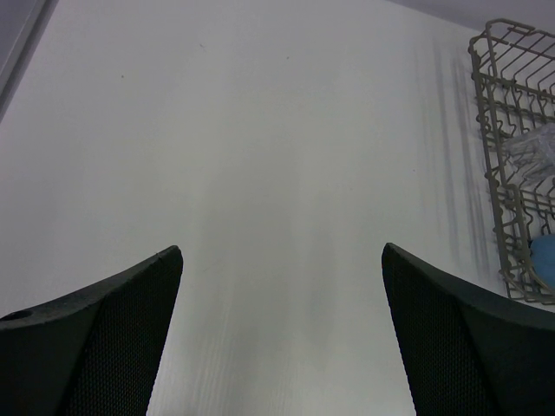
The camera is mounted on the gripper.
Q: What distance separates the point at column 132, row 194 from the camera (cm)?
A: 39.5
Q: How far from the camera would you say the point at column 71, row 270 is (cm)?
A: 35.3
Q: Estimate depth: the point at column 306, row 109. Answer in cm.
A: 49.8
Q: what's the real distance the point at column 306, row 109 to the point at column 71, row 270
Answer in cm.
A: 36.3
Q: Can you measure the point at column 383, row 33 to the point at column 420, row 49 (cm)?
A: 7.4
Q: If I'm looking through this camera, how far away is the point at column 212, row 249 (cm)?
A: 39.7
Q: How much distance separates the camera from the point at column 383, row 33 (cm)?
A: 59.7
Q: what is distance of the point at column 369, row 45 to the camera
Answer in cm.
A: 57.8
